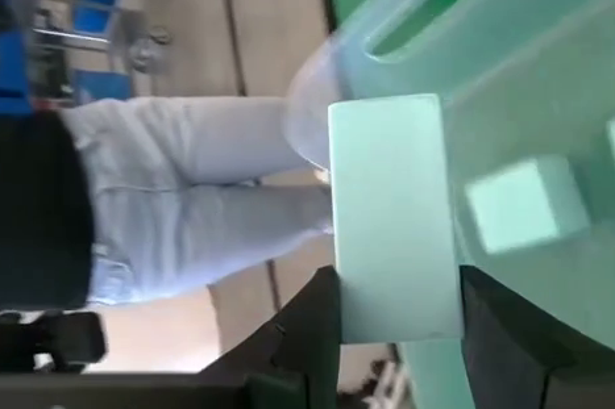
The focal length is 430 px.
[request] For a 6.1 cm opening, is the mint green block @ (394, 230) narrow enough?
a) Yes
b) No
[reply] a) Yes
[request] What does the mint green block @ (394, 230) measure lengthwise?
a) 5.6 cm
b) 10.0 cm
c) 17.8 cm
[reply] a) 5.6 cm
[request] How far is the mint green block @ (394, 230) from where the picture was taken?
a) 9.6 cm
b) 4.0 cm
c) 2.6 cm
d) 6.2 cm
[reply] a) 9.6 cm
